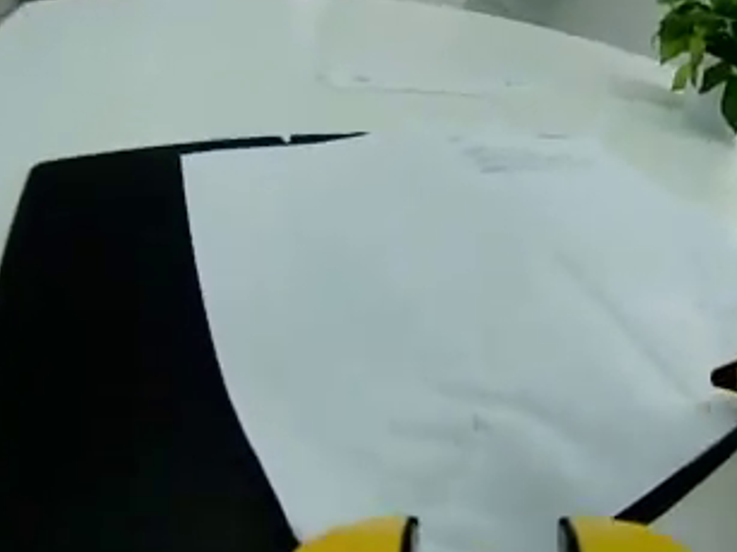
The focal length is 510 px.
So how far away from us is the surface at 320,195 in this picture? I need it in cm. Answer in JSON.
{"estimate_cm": 29.8}
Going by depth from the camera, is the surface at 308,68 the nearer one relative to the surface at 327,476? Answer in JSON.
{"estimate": false}
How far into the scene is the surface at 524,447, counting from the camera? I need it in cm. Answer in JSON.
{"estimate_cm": 17.7}
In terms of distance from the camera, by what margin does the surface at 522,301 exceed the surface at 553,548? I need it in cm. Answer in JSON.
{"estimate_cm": 9.7}
